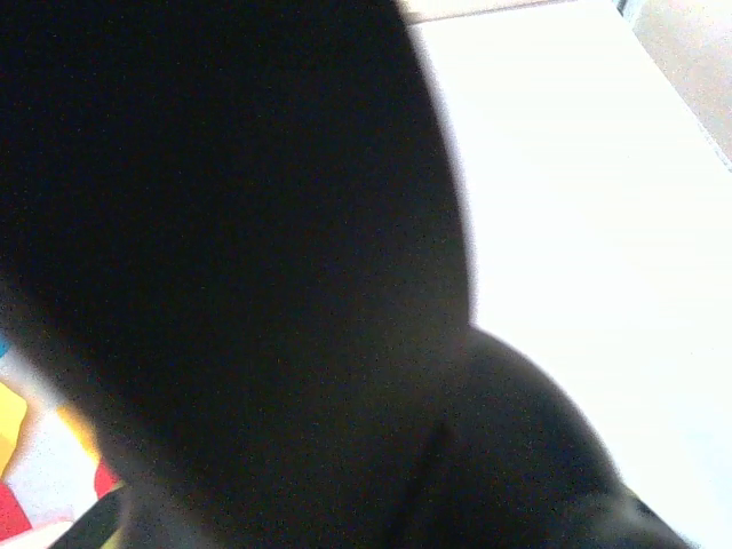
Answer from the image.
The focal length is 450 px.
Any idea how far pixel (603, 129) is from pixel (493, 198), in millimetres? 123 millimetres
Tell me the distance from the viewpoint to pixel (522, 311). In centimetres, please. 29.6 centimetres
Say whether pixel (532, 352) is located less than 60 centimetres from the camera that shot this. yes
